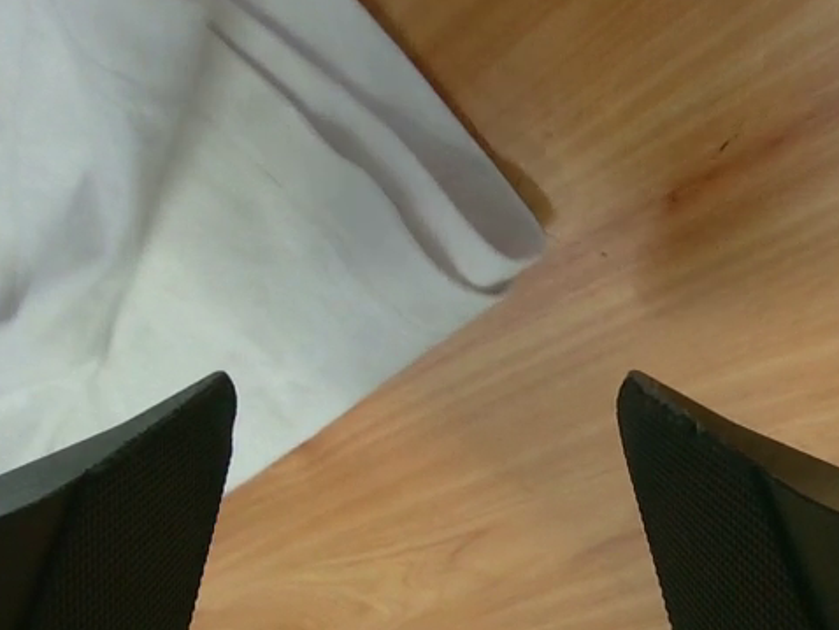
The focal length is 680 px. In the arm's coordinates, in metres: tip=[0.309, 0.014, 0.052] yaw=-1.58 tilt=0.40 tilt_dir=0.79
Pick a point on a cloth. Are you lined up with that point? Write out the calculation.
Cloth: at (169, 167)
Spot straight below the gripper: (466, 308)
Error right in the picture ≈ -0.079 m
Error up in the picture ≈ 0.030 m
Picture right, in the arm's axes = (cos(yaw), sin(yaw)) = (cos(-1.58), sin(-1.58)) = (-0.009, -1.000)
Picture up, in the arm's axes = (-sin(yaw), cos(yaw)) = (1.000, -0.009)
Move = error right · picture right + error up · picture up = -0.079 · (-0.009, -1.000) + 0.030 · (1.000, -0.009) = (0.031, 0.079) m
Goal = tip + move = (0.309, 0.014) + (0.031, 0.079) = (0.340, 0.093) m
Distance to move = √(0.031² + 0.079²) = 0.085 m
Lined up (within 0.02 m)? 0.085 ≥ 0.02, so no
